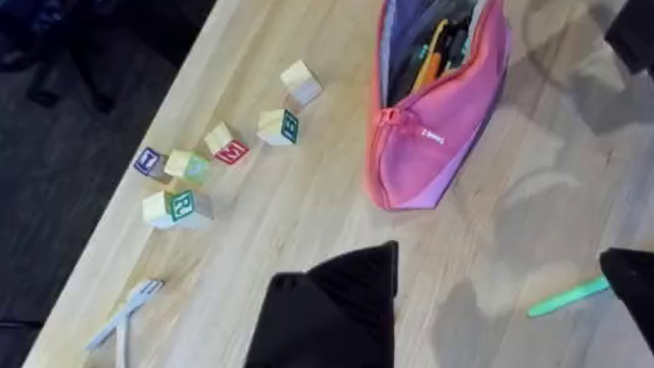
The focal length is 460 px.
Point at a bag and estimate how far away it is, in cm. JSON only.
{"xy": [427, 122], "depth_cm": 37.8}
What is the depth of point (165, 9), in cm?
136.3
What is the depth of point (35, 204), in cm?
196.6
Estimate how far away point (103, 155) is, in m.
1.90
